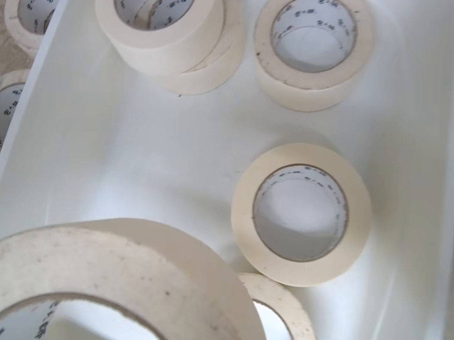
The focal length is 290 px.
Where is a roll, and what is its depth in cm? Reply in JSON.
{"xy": [317, 15], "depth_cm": 30.3}
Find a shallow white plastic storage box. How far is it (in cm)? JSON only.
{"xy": [112, 149], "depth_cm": 31.8}
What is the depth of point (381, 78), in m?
0.294
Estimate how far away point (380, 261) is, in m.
0.245
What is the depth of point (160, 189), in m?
0.303
